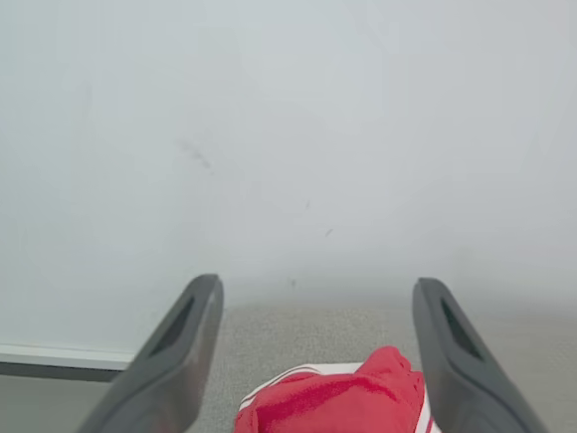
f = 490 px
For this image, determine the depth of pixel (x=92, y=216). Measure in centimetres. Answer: approximately 57.8 cm
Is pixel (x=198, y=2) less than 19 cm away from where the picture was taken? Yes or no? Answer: no
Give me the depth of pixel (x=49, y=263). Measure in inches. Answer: approximately 24.8 in
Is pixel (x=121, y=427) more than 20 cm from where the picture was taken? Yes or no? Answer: no
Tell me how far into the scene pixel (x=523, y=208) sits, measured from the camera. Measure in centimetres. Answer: approximately 50.5 cm
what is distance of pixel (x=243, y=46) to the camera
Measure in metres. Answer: approximately 0.447 m
